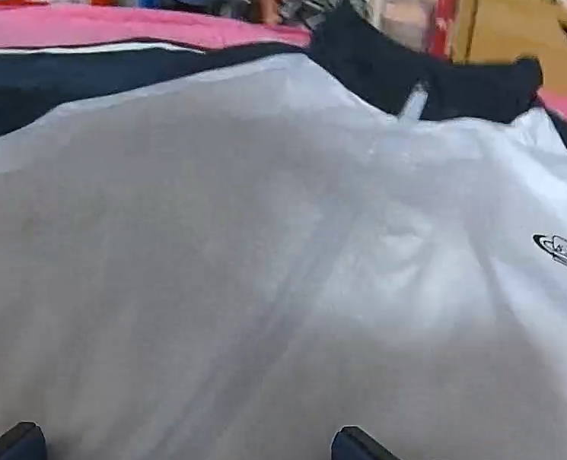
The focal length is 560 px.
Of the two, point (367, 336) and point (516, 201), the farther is point (516, 201).
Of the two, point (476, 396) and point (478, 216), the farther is point (478, 216).
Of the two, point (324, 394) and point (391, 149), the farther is point (391, 149).
